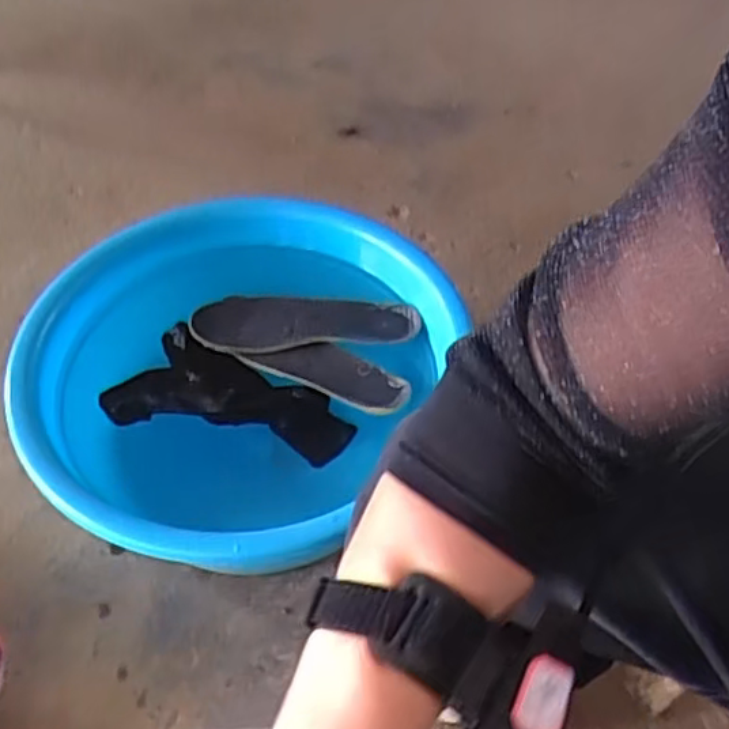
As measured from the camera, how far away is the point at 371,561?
12.74 inches

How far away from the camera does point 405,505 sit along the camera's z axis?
1.059ft

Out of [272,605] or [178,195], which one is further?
[178,195]

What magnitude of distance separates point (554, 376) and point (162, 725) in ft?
2.125

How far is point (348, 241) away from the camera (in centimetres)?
98.7

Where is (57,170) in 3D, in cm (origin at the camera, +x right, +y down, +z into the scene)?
(-56.4, -35.6, 151.5)

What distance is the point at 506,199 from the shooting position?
1.374 meters

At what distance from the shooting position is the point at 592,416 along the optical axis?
11.83 inches

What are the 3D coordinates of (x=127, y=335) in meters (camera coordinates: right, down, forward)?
(-0.266, -0.033, 0.925)

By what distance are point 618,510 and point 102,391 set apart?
0.650 meters

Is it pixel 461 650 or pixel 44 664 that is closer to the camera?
pixel 461 650

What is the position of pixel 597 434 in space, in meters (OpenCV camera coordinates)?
(0.088, 0.026, 0.308)

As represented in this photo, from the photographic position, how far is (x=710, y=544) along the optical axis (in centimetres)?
41.8

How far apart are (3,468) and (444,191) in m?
0.793

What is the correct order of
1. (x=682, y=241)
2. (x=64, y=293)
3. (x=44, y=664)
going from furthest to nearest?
(x=64, y=293), (x=44, y=664), (x=682, y=241)

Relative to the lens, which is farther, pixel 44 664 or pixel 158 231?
pixel 158 231

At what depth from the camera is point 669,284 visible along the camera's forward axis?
0.846 feet

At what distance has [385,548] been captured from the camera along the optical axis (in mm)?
321

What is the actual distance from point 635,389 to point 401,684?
0.134 m

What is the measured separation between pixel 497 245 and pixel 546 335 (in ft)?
3.229

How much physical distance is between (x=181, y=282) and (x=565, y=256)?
0.729 m

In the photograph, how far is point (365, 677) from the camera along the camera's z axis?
29.9 centimetres

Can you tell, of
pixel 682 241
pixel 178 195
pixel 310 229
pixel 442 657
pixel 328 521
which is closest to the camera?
pixel 682 241
